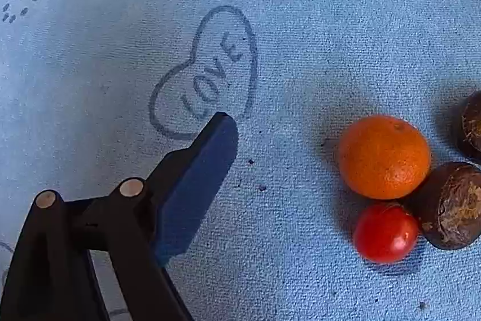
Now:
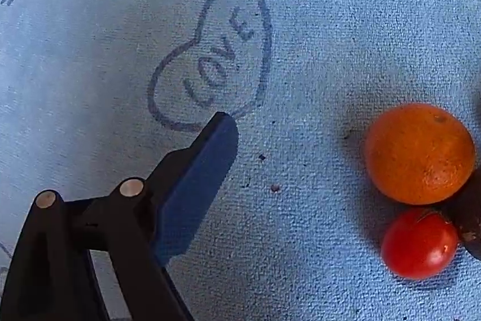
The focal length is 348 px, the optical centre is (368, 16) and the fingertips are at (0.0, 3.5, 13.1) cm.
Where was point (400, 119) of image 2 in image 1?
[365, 127]
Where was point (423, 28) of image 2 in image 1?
[389, 51]
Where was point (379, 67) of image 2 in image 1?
[350, 85]
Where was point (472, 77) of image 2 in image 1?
[431, 93]
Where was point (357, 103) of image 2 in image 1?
[331, 116]
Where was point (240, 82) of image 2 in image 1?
[230, 98]
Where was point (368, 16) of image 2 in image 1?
[341, 41]
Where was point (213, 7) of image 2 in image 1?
[205, 32]
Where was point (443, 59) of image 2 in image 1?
[406, 77]
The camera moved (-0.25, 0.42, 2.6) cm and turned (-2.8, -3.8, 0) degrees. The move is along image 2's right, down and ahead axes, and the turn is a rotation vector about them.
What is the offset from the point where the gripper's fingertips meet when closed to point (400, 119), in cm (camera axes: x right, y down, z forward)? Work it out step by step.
Same point in image 1: (365, 127)
Lens distortion: too large to triangulate
Depth ≈ 11.6 cm
Right of the camera = (x - centre x) · depth / focal length = (400 - 368) · 11.6 / 348 = 1.1 cm
Down from the camera = (y - centre y) · depth / focal length = (119 - 16) · 11.6 / 348 = 3.4 cm
Offset = (right, down, depth) - fingertips = (1.1, 3.4, 11.6) - (0.0, 3.5, 13.1) = (1.1, -0.1, -1.5) cm
If I closed now, would that point be between the fingertips? yes
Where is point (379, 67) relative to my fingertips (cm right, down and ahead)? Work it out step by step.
Same point in image 1: (350, 85)
Lens distortion: small
Without the rotation = (350, 85) rotated by (2.8, 3.8, 0) degrees = (373, 67)
Disparity in x = 373 - 379 = -6 px, too small to triangulate
Depth ≈ 15.7 cm
Right of the camera = (x - centre x) · depth / focal length = (379 - 368) · 15.7 / 348 = 0.5 cm
Down from the camera = (y - centre y) · depth / focal length = (67 - 16) · 15.7 / 348 = 2.3 cm
Offset = (right, down, depth) - fingertips = (0.5, 2.3, 15.7) - (0.0, 3.5, 13.1) = (0.5, -1.2, 2.6) cm
If I closed now, would that point be between the fingertips? no
